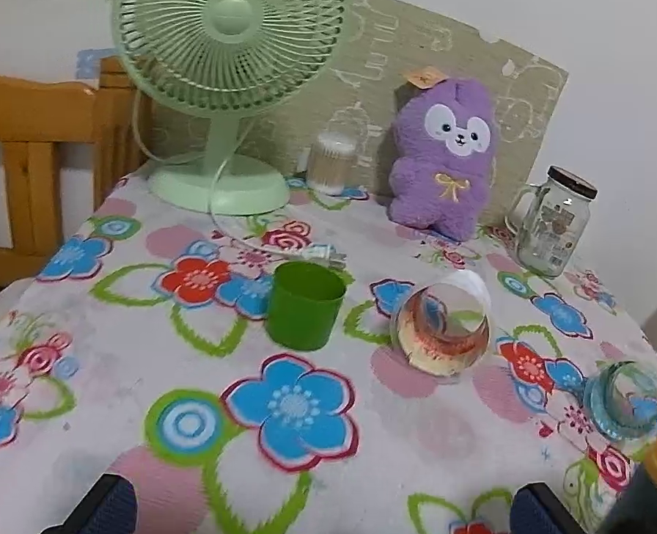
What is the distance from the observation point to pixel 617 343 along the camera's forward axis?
0.472 m

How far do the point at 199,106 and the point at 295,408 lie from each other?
303 mm

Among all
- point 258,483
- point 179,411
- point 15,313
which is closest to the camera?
point 258,483

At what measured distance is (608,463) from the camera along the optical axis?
28.6 cm

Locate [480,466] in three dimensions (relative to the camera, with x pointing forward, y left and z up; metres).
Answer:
(0.259, -0.100, -0.126)

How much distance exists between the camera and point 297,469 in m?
0.230

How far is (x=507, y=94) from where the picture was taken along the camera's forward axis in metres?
0.600

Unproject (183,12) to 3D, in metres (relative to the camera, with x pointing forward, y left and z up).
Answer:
(0.335, 0.121, 0.229)

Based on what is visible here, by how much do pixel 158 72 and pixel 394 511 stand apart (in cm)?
40.4

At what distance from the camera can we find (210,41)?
0.353 meters

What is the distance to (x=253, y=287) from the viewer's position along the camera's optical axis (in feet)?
1.229

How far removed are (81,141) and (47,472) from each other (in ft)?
1.664

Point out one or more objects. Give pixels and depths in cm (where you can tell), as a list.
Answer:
- purple plush toy (441, 161): 54.7 cm
- glass jar (551, 220)
- green fan (236, 51): 36.5 cm

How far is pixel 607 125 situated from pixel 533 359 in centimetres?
48.2

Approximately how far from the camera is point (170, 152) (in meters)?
0.615

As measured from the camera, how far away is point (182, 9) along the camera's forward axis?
336mm

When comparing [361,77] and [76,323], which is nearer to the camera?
[76,323]

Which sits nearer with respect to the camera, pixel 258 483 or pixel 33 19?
pixel 258 483
